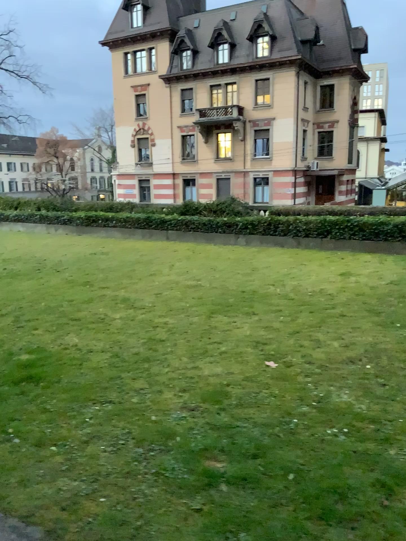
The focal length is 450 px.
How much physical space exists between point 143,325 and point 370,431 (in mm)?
2598

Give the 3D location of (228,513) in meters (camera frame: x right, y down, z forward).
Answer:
(0.12, 1.15, 2.07)

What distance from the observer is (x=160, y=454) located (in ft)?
8.34

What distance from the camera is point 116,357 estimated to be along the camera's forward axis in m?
3.93

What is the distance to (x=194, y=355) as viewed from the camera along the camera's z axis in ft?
13.0

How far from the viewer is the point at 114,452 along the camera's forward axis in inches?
101

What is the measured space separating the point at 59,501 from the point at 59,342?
7.31ft

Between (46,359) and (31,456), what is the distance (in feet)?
4.69

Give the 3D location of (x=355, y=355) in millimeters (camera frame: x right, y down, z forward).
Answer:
(1299, 768, 3820)

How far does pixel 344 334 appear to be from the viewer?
4.33 meters

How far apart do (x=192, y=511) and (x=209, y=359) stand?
1.80 meters

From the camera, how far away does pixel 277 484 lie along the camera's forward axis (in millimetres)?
2252

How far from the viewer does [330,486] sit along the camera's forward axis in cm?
222

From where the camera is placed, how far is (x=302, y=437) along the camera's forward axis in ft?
8.73

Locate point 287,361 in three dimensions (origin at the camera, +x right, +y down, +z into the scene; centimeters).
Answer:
(71, 81, 374)

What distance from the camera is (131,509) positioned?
2107mm
